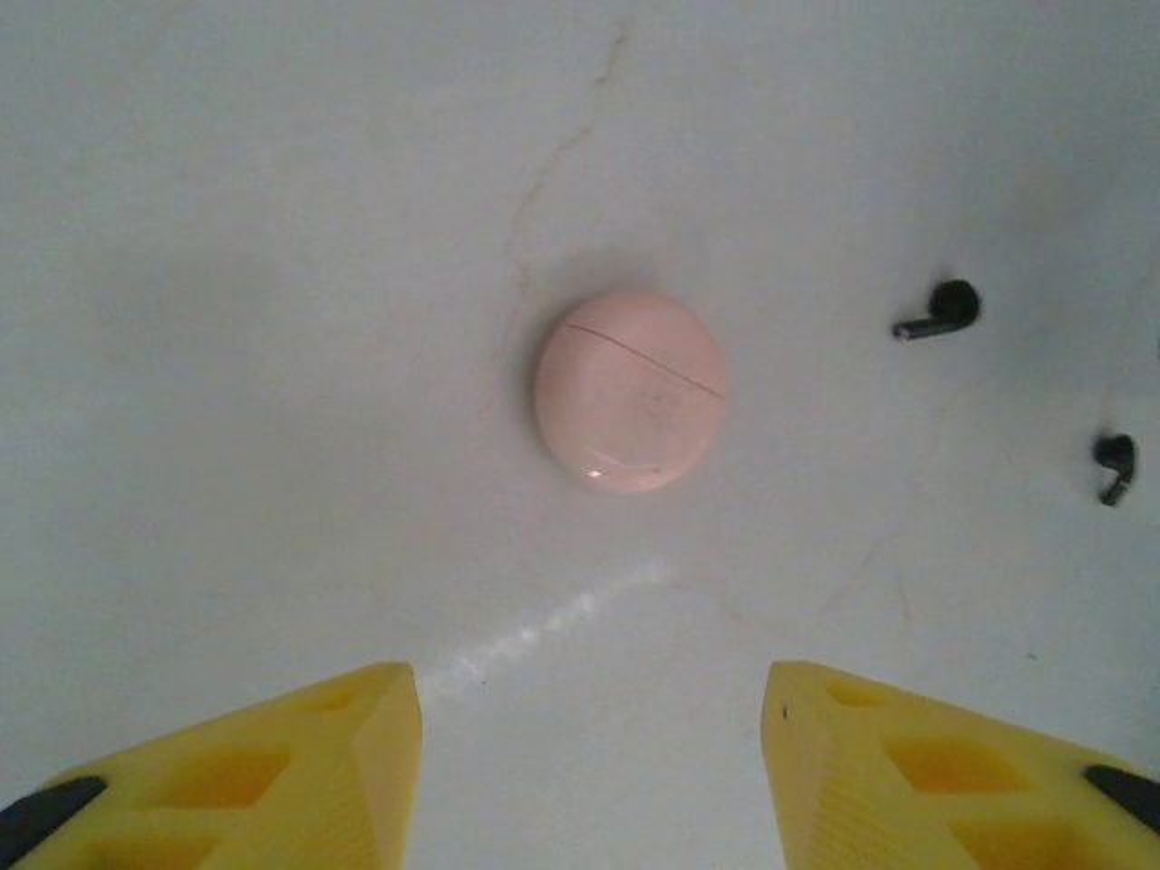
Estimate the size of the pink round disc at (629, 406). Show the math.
Real span ≈ 4.8 cm
Edges: (629, 290), (629, 492)
Apparent span = 492 − 290 = 202 px
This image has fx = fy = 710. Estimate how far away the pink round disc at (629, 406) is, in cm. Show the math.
Distance = focal length × real span / apparent span = 710 × 4.8 / 202 = 16.9 cm
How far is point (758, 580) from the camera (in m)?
0.221
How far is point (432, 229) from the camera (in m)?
0.159
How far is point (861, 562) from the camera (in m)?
0.242
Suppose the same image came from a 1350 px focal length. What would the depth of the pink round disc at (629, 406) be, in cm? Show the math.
Distance = focal length × real span / apparent span = 1350 × 4.8 / 202 = 32.1 cm
